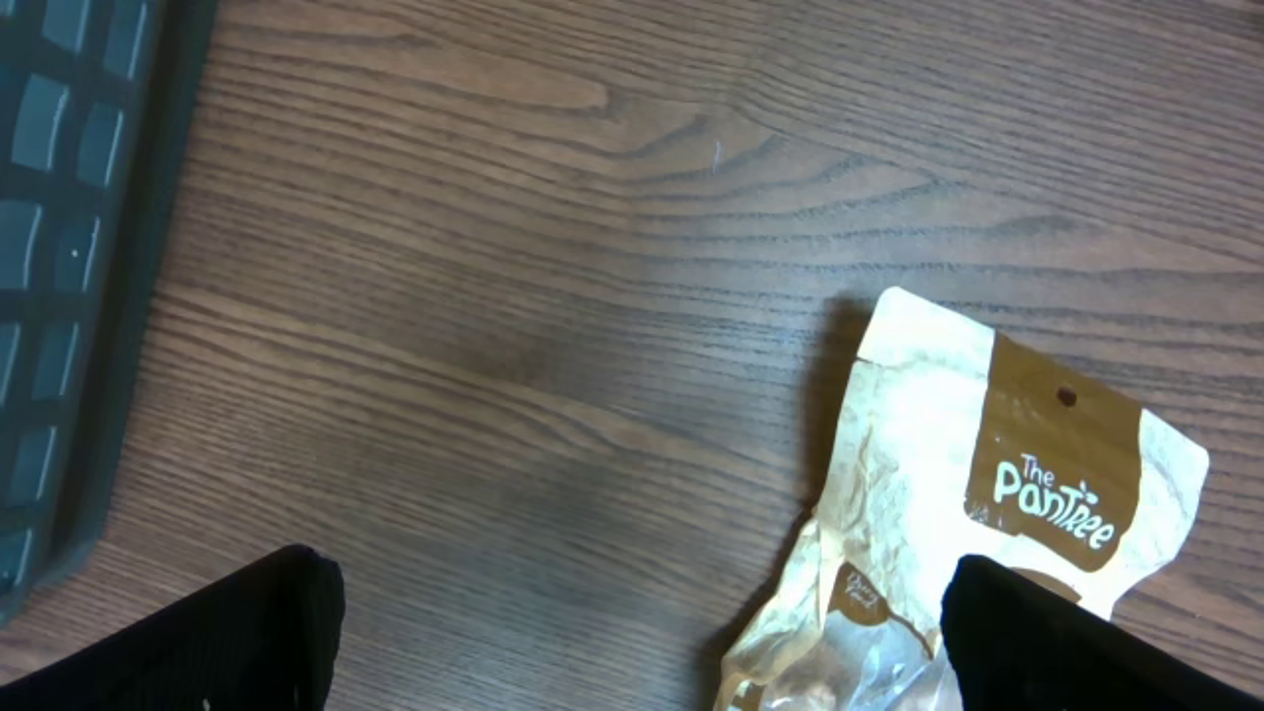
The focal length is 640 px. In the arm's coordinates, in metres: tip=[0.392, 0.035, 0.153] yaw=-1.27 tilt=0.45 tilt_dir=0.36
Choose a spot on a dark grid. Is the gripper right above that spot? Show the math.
Dark grid: pixel (50, 307)
Going straight down, the gripper lands at: (644, 440)
Gap right in the image ~ -0.188 m
Gap up in the image ~ 0.048 m
Image right, in the arm's axes = (cos(yaw), sin(yaw)) = (cos(-1.27), sin(-1.27)) = (0.296, -0.955)
Image up, in the arm's axes = (-sin(yaw), cos(yaw)) = (0.955, 0.296)
Move = gap right * image right + gap up * image up = -0.188 * (0.296, -0.955) + 0.048 * (0.955, 0.296) = (-0.010, 0.194) m
Target = tip + move = (0.392, 0.035) + (-0.010, 0.194) = (0.382, 0.229) m
Length of the move = sqrt((-0.010)**2 + 0.194**2) = 0.194 m
Lined up (within 0.02 m)? 0.194 >= 0.02, so no
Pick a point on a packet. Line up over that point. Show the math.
Packet: pixel (1002, 463)
Going straight down, the gripper lands at: (644, 440)
Gap right in the image ~ 0.115 m
Gap up in the image ~ 0.000 m
Image right, in the arm's axes = (cos(yaw), sin(yaw)) = (cos(-1.27), sin(-1.27)) = (0.296, -0.955)
Image up, in the arm's axes = (-sin(yaw), cos(yaw)) = (0.955, 0.296)
Move = gap right * image right + gap up * image up = 0.115 * (0.296, -0.955) + 0.000 * (0.955, 0.296) = (0.034, -0.110) m
Target = tip + move = (0.392, 0.035) + (0.034, -0.110) = (0.426, -0.075) m
Length of the move = sqrt(0.034**2 + (-0.110)**2) = 0.115 m
Lined up already (within 0.02 m)? 0.115 >= 0.02, so no
